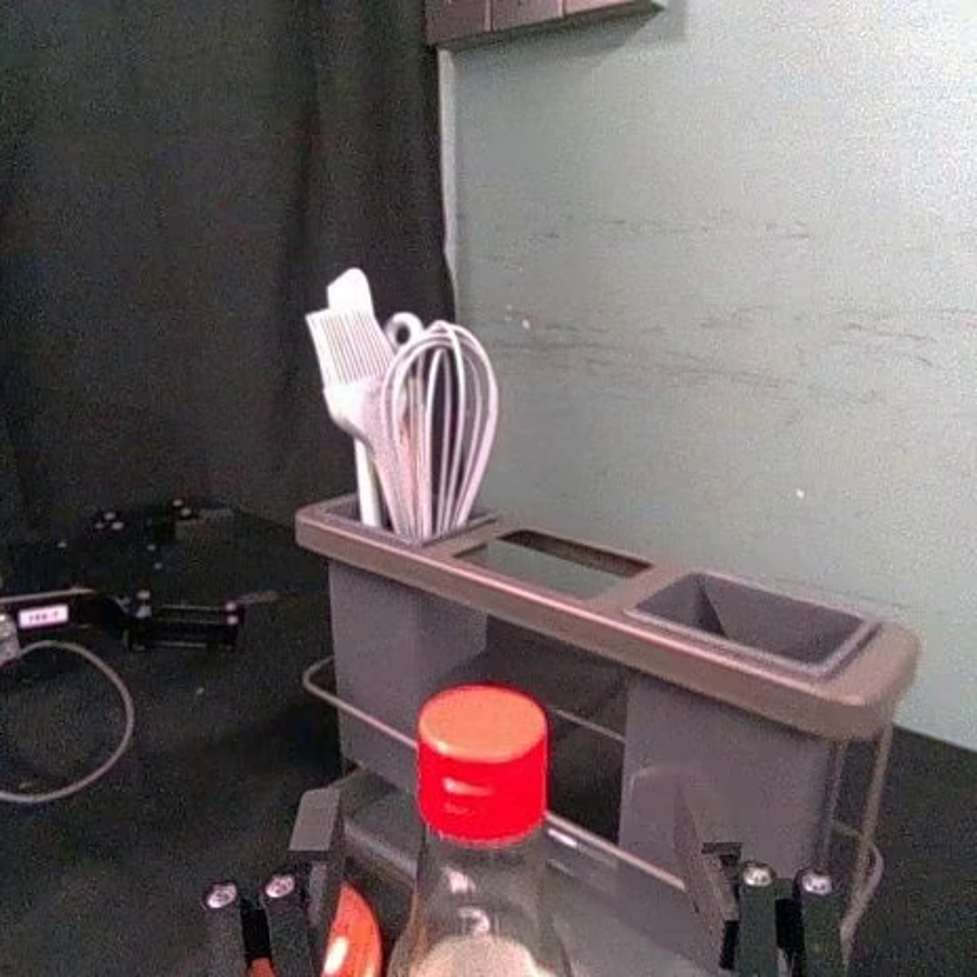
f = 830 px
Estimate depth: the bottle at (481, 927). No need to be exact.

18 centimeters

How broad is the red cap at (481, 735)? No need to be exact.

3 centimeters

